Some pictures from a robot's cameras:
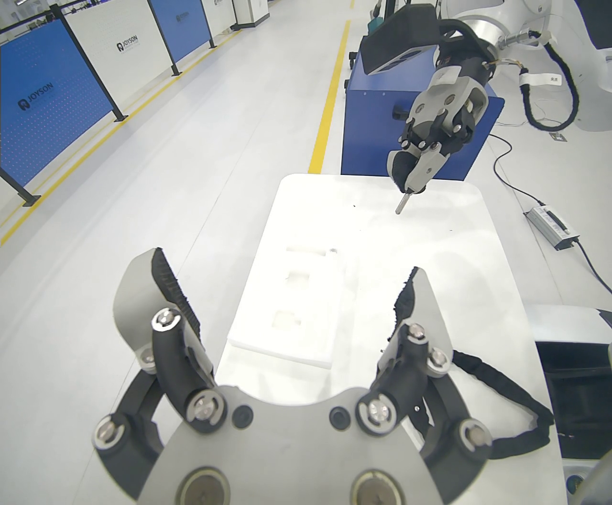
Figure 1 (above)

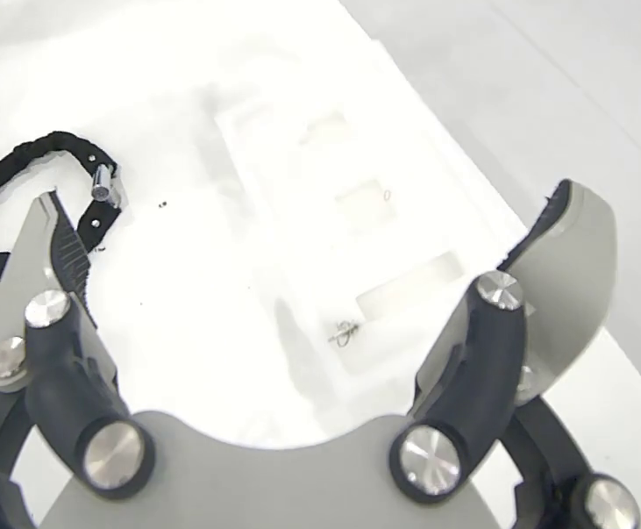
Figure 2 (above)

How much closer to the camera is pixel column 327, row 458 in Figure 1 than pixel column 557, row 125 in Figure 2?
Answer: 101.5 cm
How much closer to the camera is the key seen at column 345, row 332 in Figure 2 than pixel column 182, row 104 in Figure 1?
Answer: 237.4 cm
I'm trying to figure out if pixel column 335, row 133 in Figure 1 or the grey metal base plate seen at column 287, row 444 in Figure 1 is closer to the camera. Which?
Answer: the grey metal base plate seen at column 287, row 444 in Figure 1
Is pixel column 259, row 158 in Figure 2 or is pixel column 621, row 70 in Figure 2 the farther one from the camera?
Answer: pixel column 621, row 70 in Figure 2
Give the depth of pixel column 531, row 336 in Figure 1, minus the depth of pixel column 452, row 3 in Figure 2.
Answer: -74.1 cm
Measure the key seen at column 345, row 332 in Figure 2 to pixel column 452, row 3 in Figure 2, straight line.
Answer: 120.1 cm
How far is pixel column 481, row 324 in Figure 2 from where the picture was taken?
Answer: 8.3 cm
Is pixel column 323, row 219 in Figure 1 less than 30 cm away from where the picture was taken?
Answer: no
